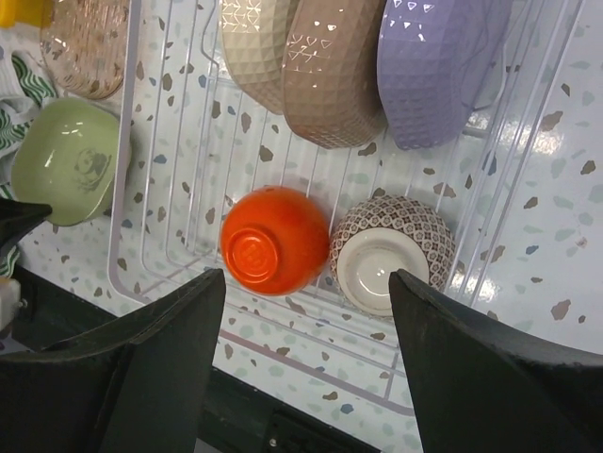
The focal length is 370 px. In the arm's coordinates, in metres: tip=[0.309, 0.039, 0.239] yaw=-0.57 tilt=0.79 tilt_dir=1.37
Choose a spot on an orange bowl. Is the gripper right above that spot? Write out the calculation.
Orange bowl: pixel (275, 231)
Going straight down, the gripper lands at: (374, 227)
Error right in the image ≈ -0.086 m
Error up in the image ≈ -0.008 m
Image right, in the arm's axes = (cos(yaw), sin(yaw)) = (cos(-0.57), sin(-0.57)) = (0.842, -0.540)
Image up, in the arm's axes = (-sin(yaw), cos(yaw)) = (0.540, 0.842)
Move = error right · image right + error up · image up = -0.086 · (0.842, -0.540) + (-0.008) · (0.540, 0.842) = (-0.077, 0.040) m
Target = tip + move = (0.309, 0.039) + (-0.077, 0.040) = (0.232, 0.079) m
Distance to move = √((-0.077)² + 0.040²) = 0.087 m
Lined up (within 0.02 m)? 0.087 ≥ 0.02, so no
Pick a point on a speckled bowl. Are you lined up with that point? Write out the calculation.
Speckled bowl: pixel (390, 233)
Going straight down, the gripper lands at: (374, 227)
Error right in the image ≈ 0.012 m
Error up in the image ≈ -0.004 m
Image right, in the arm's axes = (cos(yaw), sin(yaw)) = (cos(-0.57), sin(-0.57)) = (0.842, -0.540)
Image up, in the arm's axes = (-sin(yaw), cos(yaw)) = (0.540, 0.842)
Move = error right · image right + error up · image up = 0.012 · (0.842, -0.540) + (-0.004) · (0.540, 0.842) = (0.008, -0.010) m
Target = tip + move = (0.309, 0.039) + (0.008, -0.010) = (0.317, 0.029) m
Distance to move = √(0.008² + (-0.010)²) = 0.013 m
Lined up (within 0.02 m)? 0.013 < 0.02, so yes
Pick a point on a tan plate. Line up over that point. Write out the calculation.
Tan plate: pixel (334, 110)
Going straight down, the gripper lands at: (374, 227)
Error right in the image ≈ -0.012 m
Error up in the image ≈ 0.078 m
Image right, in the arm's axes = (cos(yaw), sin(yaw)) = (cos(-0.57), sin(-0.57)) = (0.842, -0.540)
Image up, in the arm's axes = (-sin(yaw), cos(yaw)) = (0.540, 0.842)
Move = error right · image right + error up · image up = -0.012 · (0.842, -0.540) + 0.078 · (0.540, 0.842) = (0.032, 0.072) m
Target = tip + move = (0.309, 0.039) + (0.032, 0.072) = (0.341, 0.111) m
Distance to move = √(0.032² + 0.072²) = 0.079 m
Lined up before the move (within 0.02 m)? 0.079 ≥ 0.02, so no
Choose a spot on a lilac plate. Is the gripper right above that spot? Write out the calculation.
Lilac plate: pixel (438, 44)
Going straight down, the gripper lands at: (374, 227)
Error right in the image ≈ 0.045 m
Error up in the image ≈ 0.108 m
Image right, in the arm's axes = (cos(yaw), sin(yaw)) = (cos(-0.57), sin(-0.57)) = (0.842, -0.540)
Image up, in the arm's axes = (-sin(yaw), cos(yaw)) = (0.540, 0.842)
Move = error right · image right + error up · image up = 0.045 · (0.842, -0.540) + 0.108 · (0.540, 0.842) = (0.096, 0.067) m
Target = tip + move = (0.309, 0.039) + (0.096, 0.067) = (0.405, 0.106) m
Distance to move = √(0.096² + 0.067²) = 0.117 m
Lined up (within 0.02 m)? 0.117 ≥ 0.02, so no
